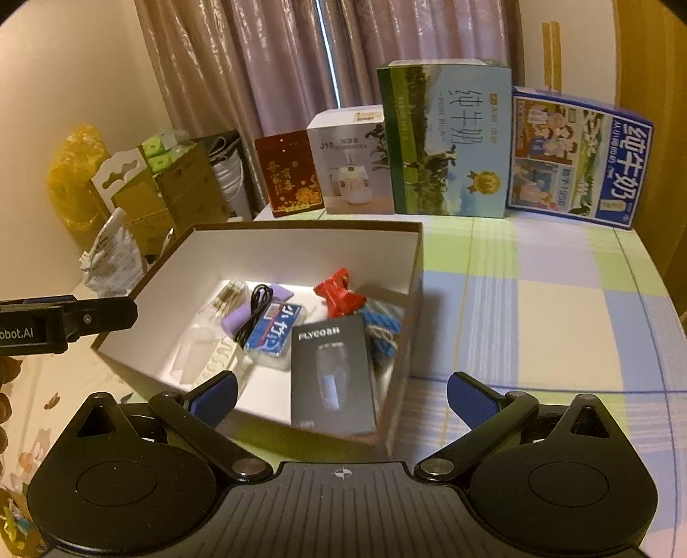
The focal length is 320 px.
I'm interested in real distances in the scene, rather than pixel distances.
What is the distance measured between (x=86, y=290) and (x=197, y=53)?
129.5 cm

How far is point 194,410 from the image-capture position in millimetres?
89

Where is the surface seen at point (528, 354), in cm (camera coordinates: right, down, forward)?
(21.8, 7.0, 32.9)

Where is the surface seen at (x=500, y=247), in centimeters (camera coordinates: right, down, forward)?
(25.1, -7.6, 46.7)

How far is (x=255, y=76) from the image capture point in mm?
1175

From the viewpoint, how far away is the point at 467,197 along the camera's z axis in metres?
0.508

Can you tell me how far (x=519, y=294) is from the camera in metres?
0.394

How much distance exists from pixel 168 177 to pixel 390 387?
1089mm

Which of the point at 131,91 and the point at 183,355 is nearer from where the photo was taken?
the point at 183,355

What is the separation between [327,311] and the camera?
1.413ft

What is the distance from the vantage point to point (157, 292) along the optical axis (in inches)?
15.43

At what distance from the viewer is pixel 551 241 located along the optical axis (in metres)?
0.456

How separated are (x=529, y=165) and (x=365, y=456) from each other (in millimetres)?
526

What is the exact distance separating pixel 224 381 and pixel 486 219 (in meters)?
0.536

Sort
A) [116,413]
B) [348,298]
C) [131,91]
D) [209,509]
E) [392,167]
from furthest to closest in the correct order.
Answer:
[131,91]
[392,167]
[348,298]
[116,413]
[209,509]

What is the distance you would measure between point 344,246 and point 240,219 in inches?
42.52

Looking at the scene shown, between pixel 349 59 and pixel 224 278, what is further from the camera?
pixel 349 59

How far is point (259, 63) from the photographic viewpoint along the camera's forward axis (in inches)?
44.66

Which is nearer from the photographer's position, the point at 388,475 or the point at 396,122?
the point at 388,475

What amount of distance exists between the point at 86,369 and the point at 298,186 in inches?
35.83

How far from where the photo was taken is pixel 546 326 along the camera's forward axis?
348mm

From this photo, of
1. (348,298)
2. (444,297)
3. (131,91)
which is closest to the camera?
(348,298)

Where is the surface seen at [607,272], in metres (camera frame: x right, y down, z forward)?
(0.422, -0.036, 0.383)
